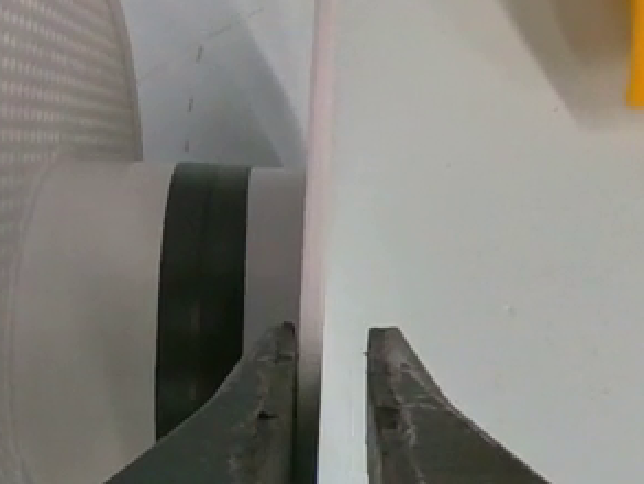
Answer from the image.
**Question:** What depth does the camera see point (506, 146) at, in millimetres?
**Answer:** The camera is 330 mm from point (506, 146).

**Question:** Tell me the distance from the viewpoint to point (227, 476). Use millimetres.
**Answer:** The depth is 87 mm.

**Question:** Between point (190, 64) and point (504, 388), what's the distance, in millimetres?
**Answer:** Just about 161 mm.

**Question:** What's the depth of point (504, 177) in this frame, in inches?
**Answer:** I'd estimate 13.0 in.

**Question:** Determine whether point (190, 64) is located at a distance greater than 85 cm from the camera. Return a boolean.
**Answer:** False

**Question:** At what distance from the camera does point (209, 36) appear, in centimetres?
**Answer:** 34.6 cm, roughly.

